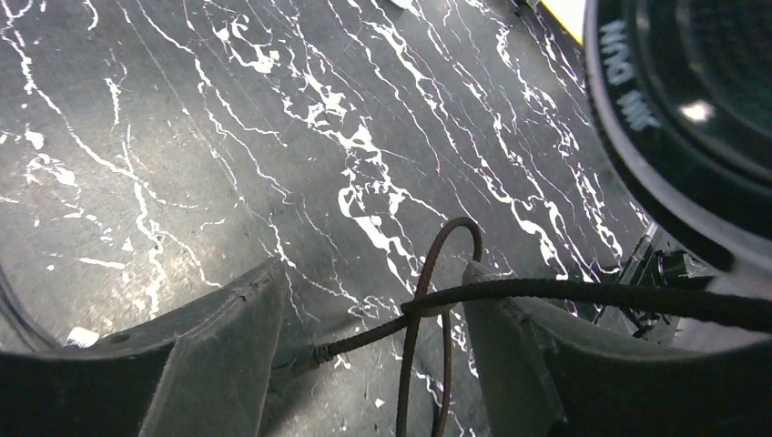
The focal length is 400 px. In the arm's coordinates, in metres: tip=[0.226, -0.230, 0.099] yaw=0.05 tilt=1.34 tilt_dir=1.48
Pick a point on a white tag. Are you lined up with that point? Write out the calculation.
White tag: at (81, 337)
Spot straight below the gripper: (291, 310)
Gap right in the image ≈ -0.092 m
Gap up in the image ≈ -0.021 m
Image right, in the arm's axes = (cos(yaw), sin(yaw)) = (cos(0.05), sin(0.05)) = (0.999, 0.050)
Image up, in the arm's axes = (-sin(yaw), cos(yaw)) = (-0.050, 0.999)
Move = gap right · image right + gap up · image up = -0.092 · (0.999, 0.050) + (-0.021) · (-0.050, 0.999) = (-0.091, -0.026) m
Target = tip + move = (0.226, -0.230) + (-0.091, -0.026) = (0.135, -0.256) m
Length of the move = √((-0.091)² + (-0.026)²) = 0.095 m
Lined up (within 0.02 m)? 0.095 ≥ 0.02, so no
